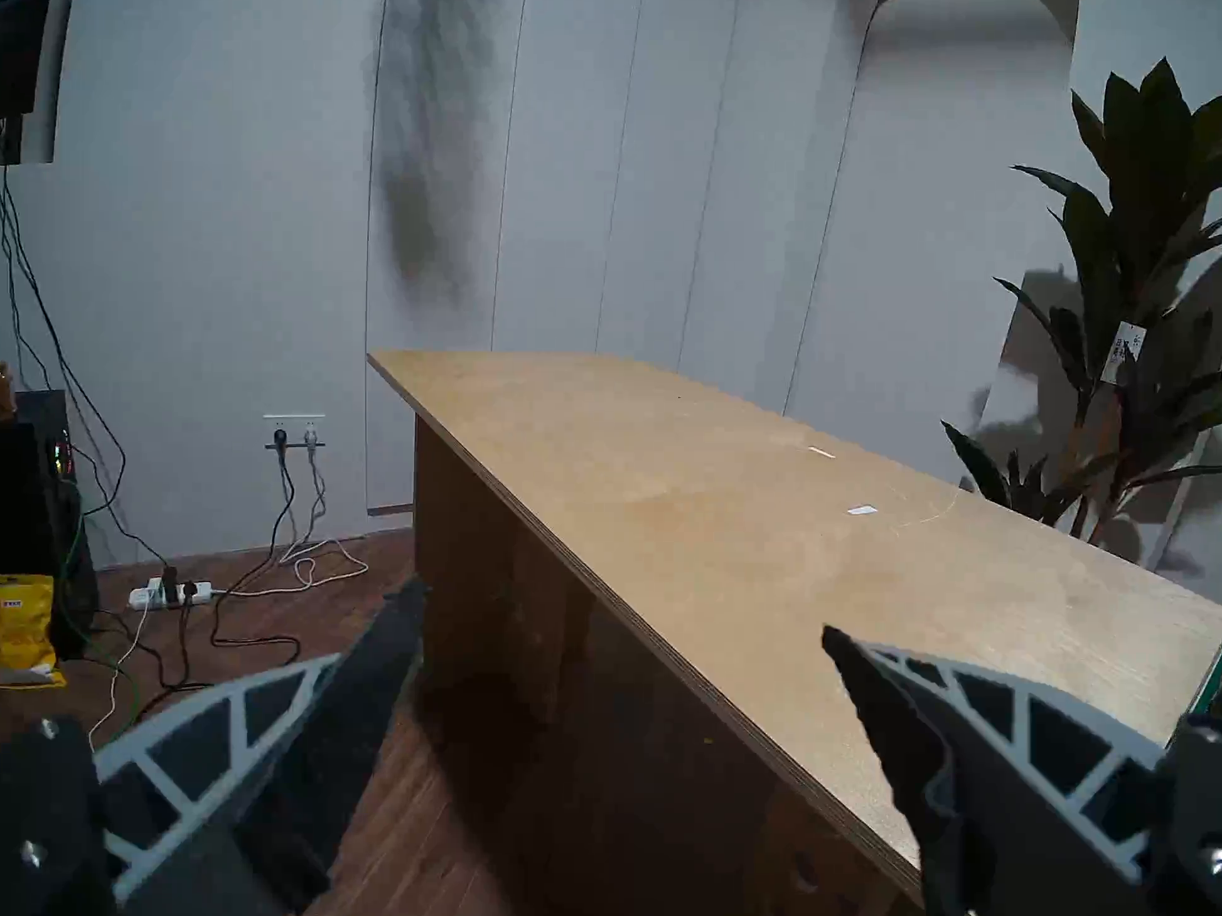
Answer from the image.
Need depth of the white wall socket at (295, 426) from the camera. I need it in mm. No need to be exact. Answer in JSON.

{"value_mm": 1761}

